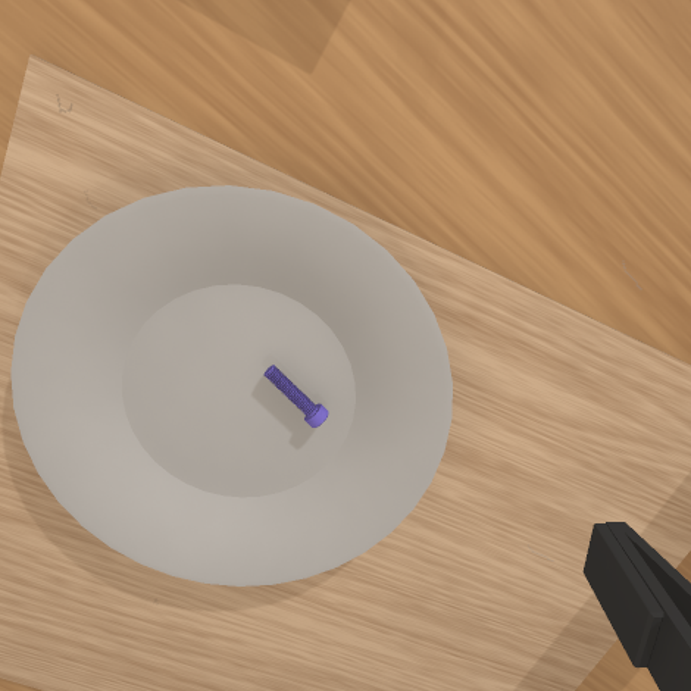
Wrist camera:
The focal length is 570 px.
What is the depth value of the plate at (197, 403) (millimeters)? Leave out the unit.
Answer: 227
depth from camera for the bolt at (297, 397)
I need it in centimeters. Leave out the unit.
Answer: 22.1
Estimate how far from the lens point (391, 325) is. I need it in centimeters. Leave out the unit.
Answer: 21.1
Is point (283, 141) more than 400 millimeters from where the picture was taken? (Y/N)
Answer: N
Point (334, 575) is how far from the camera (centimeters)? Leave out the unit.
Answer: 26.3
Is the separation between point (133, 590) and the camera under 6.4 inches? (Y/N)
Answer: N
